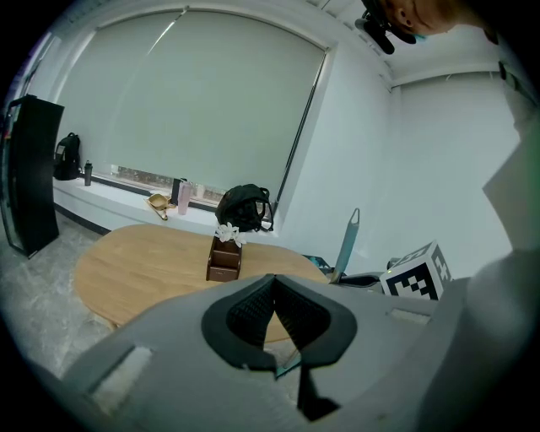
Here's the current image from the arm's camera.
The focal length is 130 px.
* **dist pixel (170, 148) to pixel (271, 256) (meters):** 1.090
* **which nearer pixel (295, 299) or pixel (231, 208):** pixel (295, 299)
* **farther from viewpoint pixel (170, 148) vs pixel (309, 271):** pixel (170, 148)
